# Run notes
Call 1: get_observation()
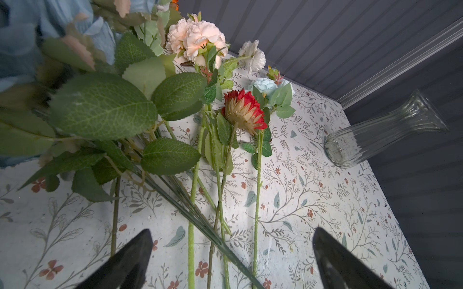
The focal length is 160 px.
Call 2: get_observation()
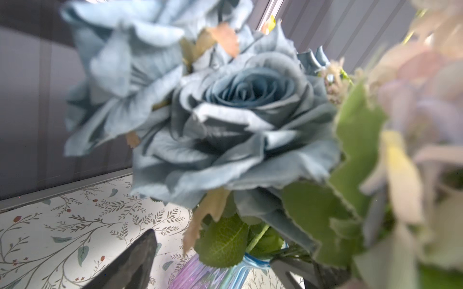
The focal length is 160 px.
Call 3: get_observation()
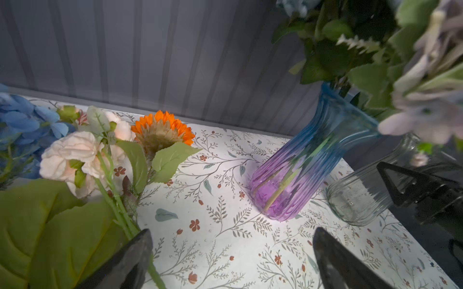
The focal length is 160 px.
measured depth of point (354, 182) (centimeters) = 37.4
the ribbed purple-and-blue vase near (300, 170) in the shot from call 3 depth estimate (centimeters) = 25.6
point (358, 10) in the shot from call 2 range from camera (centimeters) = 47.8
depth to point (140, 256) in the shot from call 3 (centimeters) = 8.3
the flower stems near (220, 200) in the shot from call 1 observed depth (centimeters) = 23.1
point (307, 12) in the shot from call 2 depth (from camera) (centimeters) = 54.1
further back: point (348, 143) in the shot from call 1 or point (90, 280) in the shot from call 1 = point (348, 143) in the shot from call 1
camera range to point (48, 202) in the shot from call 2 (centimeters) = 31.4
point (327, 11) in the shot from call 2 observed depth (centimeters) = 51.4
